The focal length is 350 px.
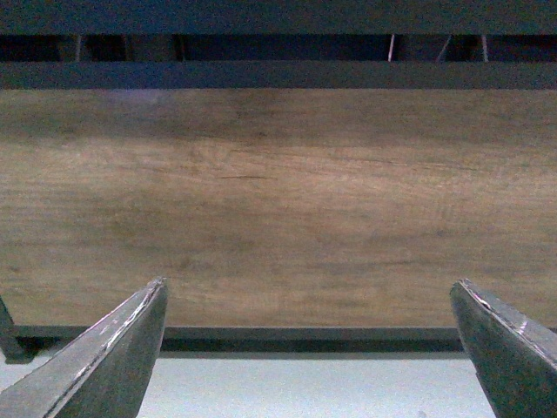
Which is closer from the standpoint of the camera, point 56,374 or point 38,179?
point 56,374

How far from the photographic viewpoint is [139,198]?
461mm

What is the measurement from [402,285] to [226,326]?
30.0 centimetres

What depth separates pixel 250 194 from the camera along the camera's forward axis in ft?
1.501

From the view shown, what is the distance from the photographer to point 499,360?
0.265 ft

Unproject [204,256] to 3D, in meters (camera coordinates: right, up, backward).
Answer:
(-0.109, -0.063, -0.510)

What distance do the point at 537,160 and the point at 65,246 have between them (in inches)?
25.49

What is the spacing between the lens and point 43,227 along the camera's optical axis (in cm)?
48.4

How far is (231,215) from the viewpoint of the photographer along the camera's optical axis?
1.555 feet

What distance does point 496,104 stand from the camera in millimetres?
401

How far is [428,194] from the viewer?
0.456 m

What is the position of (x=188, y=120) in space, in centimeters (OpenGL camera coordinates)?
(-10.7, 11.0, -41.1)

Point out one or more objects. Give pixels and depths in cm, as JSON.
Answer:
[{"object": "wooden panel", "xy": [278, 200], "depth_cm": 46.1}]

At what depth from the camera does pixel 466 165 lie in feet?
1.432

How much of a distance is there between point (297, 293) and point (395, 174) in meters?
0.240

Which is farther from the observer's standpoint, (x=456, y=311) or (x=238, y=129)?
(x=238, y=129)

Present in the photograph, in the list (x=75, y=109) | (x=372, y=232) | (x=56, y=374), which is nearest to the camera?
(x=56, y=374)

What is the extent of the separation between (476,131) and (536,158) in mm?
91
